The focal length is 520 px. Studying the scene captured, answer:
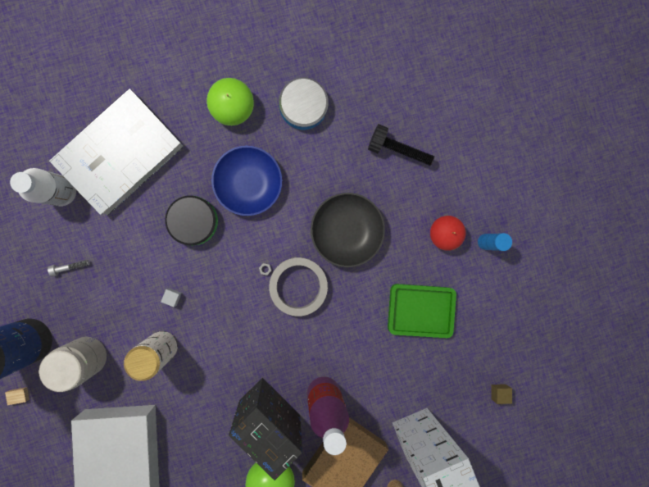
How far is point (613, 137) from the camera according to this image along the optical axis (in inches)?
37.98

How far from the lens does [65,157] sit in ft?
2.845

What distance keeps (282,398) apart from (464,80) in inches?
25.92

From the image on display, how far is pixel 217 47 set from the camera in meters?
0.914

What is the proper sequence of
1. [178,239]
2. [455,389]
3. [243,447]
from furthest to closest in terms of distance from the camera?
[455,389] > [178,239] > [243,447]

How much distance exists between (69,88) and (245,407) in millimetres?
619

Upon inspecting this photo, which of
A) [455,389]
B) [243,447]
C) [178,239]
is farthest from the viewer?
[455,389]

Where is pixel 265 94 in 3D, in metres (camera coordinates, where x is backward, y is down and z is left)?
(-0.920, -0.264, 0.105)

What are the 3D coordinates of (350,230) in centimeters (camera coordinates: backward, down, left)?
(-92.9, -2.3, -4.6)

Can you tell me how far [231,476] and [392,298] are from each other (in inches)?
16.76

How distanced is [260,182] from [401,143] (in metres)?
0.258

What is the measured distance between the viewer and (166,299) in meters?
0.888

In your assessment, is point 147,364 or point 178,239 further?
point 178,239

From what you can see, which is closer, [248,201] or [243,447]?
[243,447]

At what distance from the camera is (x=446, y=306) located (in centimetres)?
94.3

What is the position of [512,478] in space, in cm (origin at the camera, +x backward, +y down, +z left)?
(-95.7, 43.3, -34.7)

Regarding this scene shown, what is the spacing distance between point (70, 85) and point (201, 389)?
576 millimetres

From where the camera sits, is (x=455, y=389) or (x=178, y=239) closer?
(x=178, y=239)

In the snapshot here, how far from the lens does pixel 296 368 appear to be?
3.045 ft

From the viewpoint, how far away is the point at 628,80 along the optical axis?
966 millimetres

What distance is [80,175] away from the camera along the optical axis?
0.869 m

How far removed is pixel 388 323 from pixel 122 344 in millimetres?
470

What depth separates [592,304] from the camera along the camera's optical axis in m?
0.965
